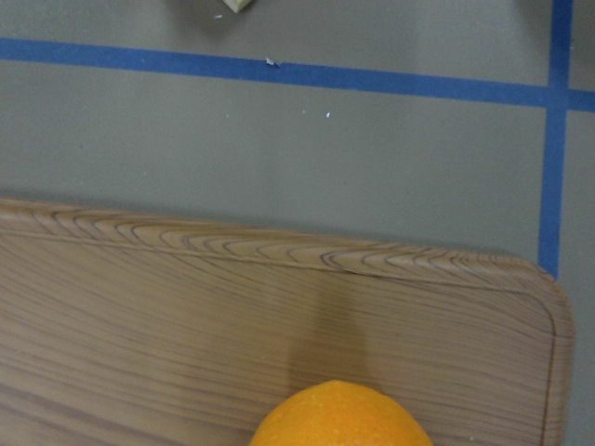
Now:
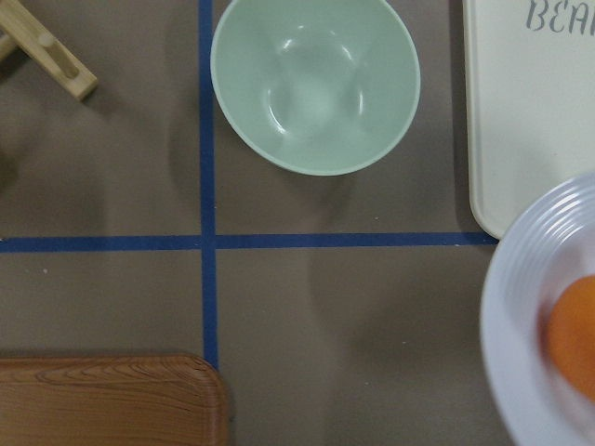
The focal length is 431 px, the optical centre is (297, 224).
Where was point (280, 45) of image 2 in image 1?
out of view
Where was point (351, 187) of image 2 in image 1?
out of view
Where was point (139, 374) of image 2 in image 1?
[464, 275]
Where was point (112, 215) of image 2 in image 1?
[425, 44]
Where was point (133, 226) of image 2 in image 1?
[453, 63]
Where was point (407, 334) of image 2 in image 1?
out of view
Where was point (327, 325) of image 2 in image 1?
out of view
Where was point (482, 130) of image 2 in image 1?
out of view
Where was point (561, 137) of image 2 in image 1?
out of view
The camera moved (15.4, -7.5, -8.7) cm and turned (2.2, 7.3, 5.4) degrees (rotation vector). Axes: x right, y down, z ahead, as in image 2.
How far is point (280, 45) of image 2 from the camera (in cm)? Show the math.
Match in image 1: out of view, so can't triangulate
Depth ≈ 30.7 cm
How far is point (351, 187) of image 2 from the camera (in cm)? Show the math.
Match in image 1: out of view, so can't triangulate
Depth ≈ 32.7 cm
